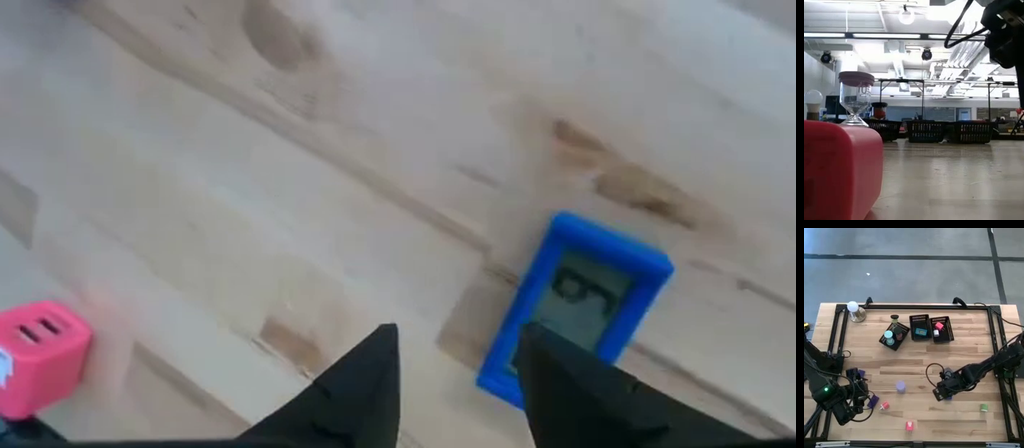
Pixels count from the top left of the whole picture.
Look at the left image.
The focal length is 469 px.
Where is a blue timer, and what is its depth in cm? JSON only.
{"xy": [577, 307], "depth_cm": 15.1}
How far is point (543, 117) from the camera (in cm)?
13.9
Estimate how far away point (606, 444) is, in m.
0.066
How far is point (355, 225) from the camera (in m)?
0.169
